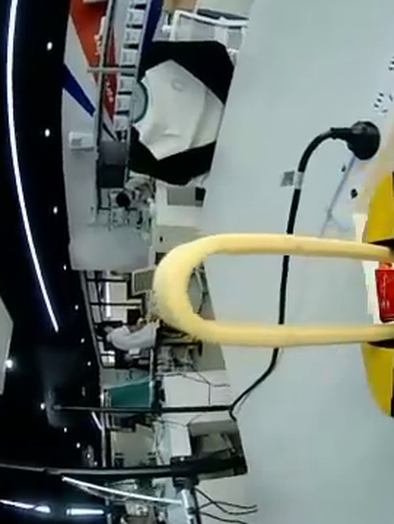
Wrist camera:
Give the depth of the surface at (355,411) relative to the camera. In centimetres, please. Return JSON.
{"answer_cm": 22.9}

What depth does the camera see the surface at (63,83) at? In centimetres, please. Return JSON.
{"answer_cm": 404.6}

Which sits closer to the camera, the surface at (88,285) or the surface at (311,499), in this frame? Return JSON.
{"answer": "surface at (311,499)"}

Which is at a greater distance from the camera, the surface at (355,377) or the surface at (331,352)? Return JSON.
{"answer": "surface at (331,352)"}

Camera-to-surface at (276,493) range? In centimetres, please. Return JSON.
{"answer_cm": 34.8}

